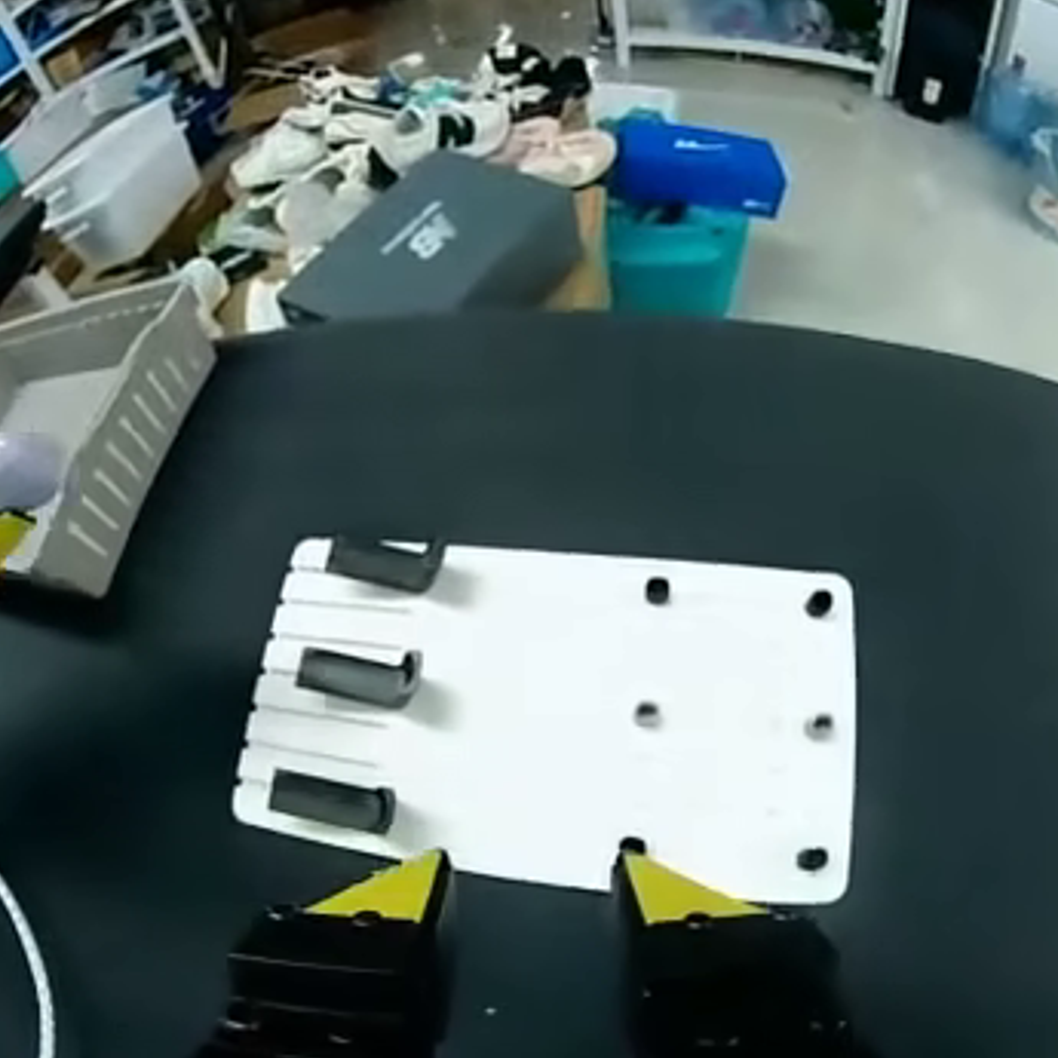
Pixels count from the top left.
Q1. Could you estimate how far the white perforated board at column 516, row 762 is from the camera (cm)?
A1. The white perforated board at column 516, row 762 sits about 28.9 centimeters away.

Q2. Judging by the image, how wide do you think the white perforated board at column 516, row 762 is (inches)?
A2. Best guess: 6.1 inches.

